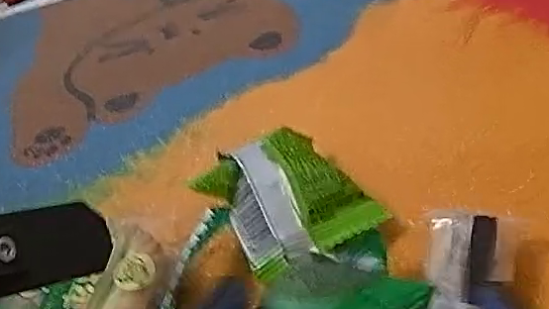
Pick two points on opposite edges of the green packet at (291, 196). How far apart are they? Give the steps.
Real span ≈ 3.5 cm
Edge pixels: (237, 236), (334, 165)
Apparent span = √((334 - 237)² + (236 - 165)²) = 120 px
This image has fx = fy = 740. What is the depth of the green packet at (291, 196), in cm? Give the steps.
Depth = focal length · real span / apparent span = 740 · 3.5 / 120 = 21.6 cm
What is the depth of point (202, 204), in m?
0.258
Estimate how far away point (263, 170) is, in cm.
21.6
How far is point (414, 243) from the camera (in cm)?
21.7
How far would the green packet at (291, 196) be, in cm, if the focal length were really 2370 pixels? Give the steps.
Depth = focal length · real span / apparent span = 2370 · 3.5 / 120 = 69.1 cm
